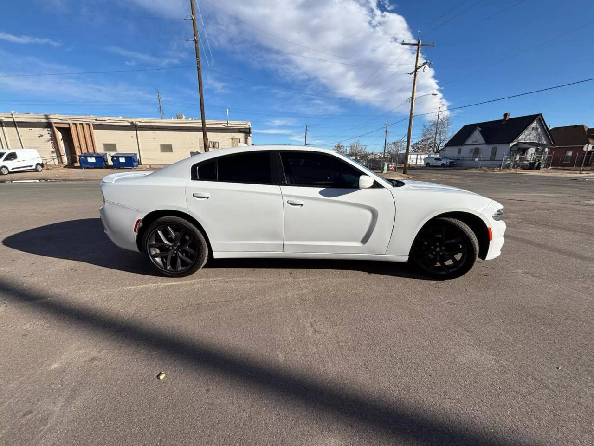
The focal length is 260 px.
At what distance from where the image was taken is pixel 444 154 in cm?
5091

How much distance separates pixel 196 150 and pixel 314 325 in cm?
2908

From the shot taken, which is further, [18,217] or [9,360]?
[18,217]

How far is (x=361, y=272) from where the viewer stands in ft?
11.2

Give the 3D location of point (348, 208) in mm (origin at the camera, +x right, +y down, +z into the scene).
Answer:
(595, -168, 2990)

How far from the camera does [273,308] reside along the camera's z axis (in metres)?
2.61

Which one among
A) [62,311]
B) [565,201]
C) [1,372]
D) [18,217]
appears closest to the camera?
[1,372]

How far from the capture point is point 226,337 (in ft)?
7.18

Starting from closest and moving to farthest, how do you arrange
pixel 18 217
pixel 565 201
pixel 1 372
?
pixel 1 372 < pixel 18 217 < pixel 565 201

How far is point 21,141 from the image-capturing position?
2514 cm

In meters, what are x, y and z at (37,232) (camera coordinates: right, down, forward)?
(-4.94, 0.18, 4.94)

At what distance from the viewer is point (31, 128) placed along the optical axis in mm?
25047

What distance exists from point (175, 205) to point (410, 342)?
110 inches

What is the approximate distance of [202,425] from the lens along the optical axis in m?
1.47

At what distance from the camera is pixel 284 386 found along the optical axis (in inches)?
68.3

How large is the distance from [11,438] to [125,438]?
0.59 metres

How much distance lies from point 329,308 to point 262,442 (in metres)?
1.36

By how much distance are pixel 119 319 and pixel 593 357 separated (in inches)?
155

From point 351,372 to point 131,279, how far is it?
2756 millimetres

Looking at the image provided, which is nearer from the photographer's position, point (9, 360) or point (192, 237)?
point (9, 360)

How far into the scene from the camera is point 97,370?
184cm

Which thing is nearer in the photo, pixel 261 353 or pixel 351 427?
pixel 351 427

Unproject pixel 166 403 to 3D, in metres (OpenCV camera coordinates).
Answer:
(-0.81, 1.12, 1.61)
